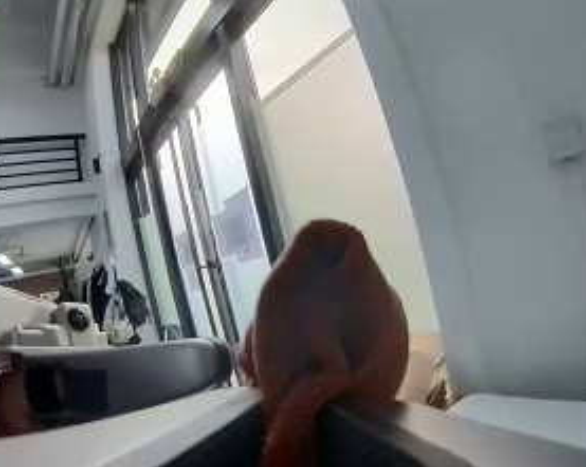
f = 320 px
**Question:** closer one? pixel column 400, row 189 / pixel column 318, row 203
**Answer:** I'd say pixel column 400, row 189.

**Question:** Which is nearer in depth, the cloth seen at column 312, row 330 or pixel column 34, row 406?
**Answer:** The cloth seen at column 312, row 330 is the nearer one.

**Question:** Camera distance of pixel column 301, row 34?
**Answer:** 136.3 centimeters or so.

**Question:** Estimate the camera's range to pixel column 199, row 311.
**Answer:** It's 253.1 centimeters away.

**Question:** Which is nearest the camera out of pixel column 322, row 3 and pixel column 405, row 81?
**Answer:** Pixel column 405, row 81 is closest.

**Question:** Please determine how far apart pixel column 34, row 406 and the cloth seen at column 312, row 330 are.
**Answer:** roughly 14.8 centimeters

